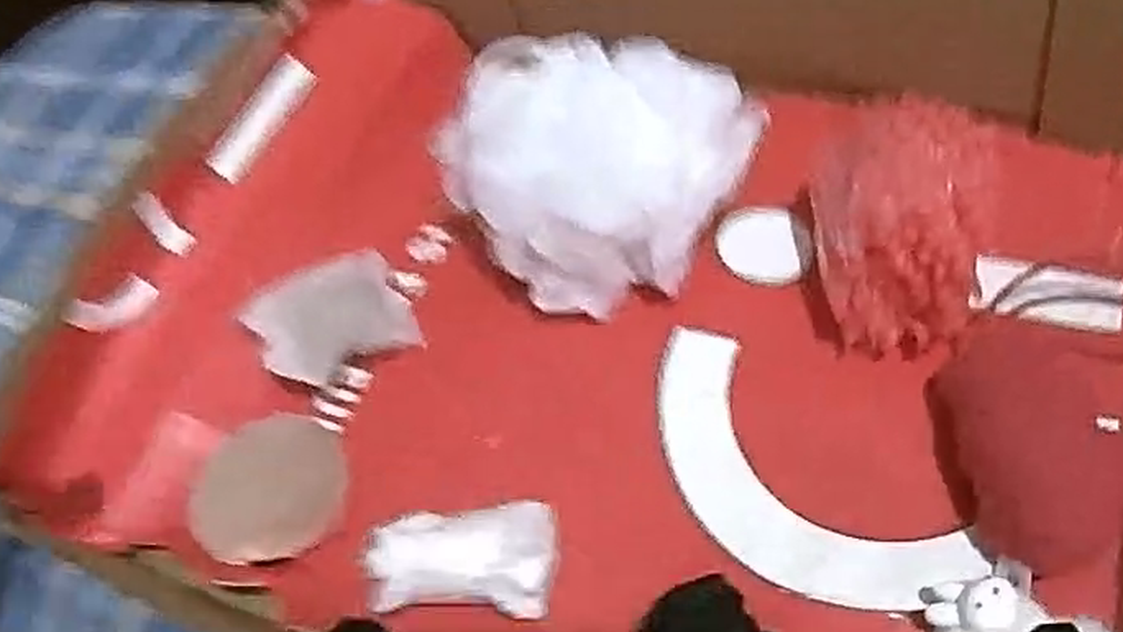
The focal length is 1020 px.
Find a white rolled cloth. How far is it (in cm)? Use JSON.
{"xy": [460, 557], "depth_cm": 25.6}
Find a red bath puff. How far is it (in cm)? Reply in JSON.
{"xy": [898, 238], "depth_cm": 28.0}
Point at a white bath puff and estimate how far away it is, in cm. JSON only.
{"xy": [605, 176], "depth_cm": 29.0}
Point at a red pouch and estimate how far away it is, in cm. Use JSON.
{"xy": [1041, 463], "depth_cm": 24.5}
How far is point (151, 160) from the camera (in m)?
0.31
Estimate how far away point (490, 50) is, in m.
0.41
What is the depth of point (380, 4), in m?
0.39
